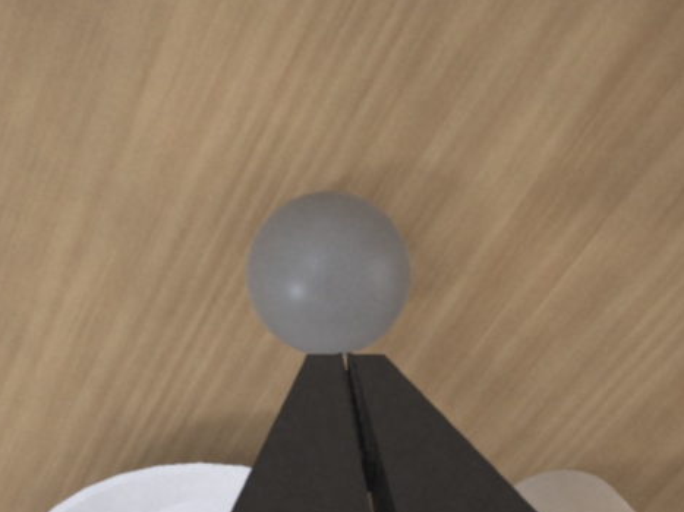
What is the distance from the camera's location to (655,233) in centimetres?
16.4

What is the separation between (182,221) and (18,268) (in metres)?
0.054

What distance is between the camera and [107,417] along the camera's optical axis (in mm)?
173

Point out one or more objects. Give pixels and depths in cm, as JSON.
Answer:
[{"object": "ball", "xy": [328, 272], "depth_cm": 11.6}]

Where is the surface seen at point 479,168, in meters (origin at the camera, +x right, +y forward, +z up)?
(0.039, 0.153, 0.025)

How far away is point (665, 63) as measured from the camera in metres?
0.147

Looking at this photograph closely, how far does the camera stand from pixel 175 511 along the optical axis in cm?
18.3

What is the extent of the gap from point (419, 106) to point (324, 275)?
0.197ft

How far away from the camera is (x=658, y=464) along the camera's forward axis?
0.635 feet

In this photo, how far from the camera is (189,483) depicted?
0.167m

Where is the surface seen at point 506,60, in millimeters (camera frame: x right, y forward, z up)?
(43, 144, 52)

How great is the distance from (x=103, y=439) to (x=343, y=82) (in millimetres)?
142

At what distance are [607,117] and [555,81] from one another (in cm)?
1.8

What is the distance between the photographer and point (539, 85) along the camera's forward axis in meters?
0.147

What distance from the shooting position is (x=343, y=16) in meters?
0.136
